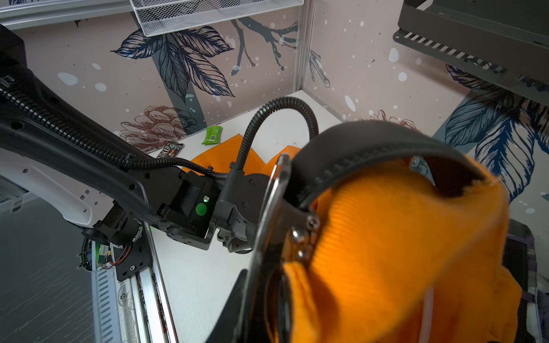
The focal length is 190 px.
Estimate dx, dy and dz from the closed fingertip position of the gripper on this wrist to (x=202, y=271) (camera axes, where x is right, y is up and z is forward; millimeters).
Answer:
(-165, -171, 354)

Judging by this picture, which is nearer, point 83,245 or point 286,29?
point 83,245

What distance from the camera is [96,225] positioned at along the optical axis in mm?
358

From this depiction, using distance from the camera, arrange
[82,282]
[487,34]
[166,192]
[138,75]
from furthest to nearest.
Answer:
[138,75] → [82,282] → [487,34] → [166,192]

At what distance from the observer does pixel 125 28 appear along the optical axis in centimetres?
48.3

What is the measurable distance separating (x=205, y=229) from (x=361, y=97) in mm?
666

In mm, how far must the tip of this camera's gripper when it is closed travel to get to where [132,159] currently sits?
198

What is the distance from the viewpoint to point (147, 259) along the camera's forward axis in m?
0.455

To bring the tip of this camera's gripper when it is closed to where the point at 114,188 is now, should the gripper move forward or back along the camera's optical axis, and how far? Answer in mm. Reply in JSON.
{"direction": "forward", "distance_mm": 106}

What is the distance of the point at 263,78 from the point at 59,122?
0.716 meters

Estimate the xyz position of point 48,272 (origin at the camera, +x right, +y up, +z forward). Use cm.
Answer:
(-51.8, -22.3, 44.4)

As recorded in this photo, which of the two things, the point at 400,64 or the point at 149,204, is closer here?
the point at 149,204

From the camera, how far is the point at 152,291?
1.398ft

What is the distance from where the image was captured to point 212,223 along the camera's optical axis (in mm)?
234

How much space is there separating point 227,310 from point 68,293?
1.976 ft

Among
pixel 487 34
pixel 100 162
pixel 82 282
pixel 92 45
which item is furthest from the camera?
pixel 92 45

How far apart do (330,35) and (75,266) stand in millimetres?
966

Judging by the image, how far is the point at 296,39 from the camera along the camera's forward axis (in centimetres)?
76.8

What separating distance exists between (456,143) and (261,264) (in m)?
0.659

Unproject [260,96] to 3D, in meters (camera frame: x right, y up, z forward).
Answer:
(-0.053, 0.300, 0.848)

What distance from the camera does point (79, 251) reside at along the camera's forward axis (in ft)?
1.544

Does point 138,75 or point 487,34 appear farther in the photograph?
point 138,75

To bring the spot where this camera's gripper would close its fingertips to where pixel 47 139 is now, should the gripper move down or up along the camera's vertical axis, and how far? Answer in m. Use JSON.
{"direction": "up", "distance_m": 0.075}

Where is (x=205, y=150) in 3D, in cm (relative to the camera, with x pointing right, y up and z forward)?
(-23.2, 6.1, 66.0)

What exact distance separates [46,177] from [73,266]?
0.323 meters

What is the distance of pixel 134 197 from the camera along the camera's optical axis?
0.684 ft

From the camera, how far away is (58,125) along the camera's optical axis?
0.565ft
